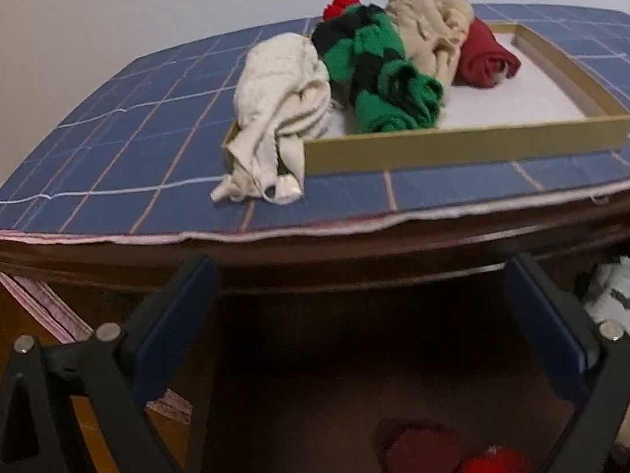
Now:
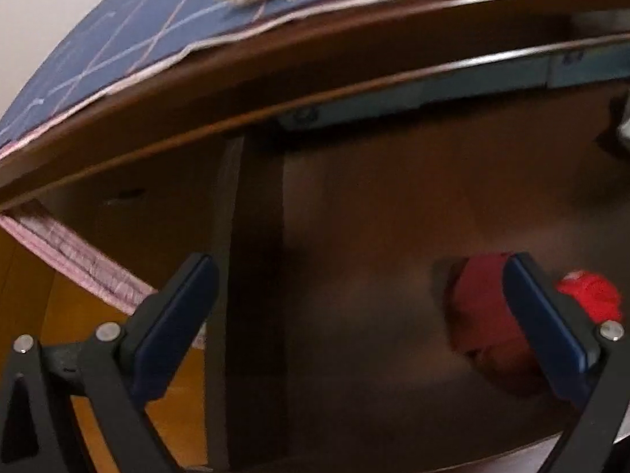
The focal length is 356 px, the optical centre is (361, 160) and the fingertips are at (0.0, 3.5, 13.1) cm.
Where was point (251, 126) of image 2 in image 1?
[237, 294]
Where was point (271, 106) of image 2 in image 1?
[255, 288]
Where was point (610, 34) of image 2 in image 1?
[581, 242]
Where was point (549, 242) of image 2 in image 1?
[483, 413]
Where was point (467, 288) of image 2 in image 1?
[399, 452]
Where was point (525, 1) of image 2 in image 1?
[496, 241]
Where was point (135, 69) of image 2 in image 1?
[137, 230]
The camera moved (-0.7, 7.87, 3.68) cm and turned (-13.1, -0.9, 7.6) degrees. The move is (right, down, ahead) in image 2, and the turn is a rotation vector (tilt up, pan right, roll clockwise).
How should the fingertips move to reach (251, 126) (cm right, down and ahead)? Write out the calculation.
In image 1: (237, 294)
Lens distortion: too large to triangulate
Depth by eye ≈ 25.6 cm
Right of the camera ≈ -8.2 cm
Down from the camera ≈ -2.6 cm
Offset = (right, down, depth) - fingertips = (-8.2, -2.6, 25.6) - (0.0, 3.5, 13.1) = (-8.2, -6.1, 12.5) cm
Would closing now pinch that exact spot? no
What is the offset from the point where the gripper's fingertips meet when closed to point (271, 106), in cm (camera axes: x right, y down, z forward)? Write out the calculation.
In image 1: (255, 288)
Lens distortion: too large to triangulate
Depth by eye ≈ 21.5 cm
Right of the camera ≈ -5.6 cm
Down from the camera ≈ -3.4 cm
Offset = (right, down, depth) - fingertips = (-5.6, -3.4, 21.5) - (0.0, 3.5, 13.1) = (-5.6, -6.9, 8.4) cm
Would closing now pinch that exact spot? no
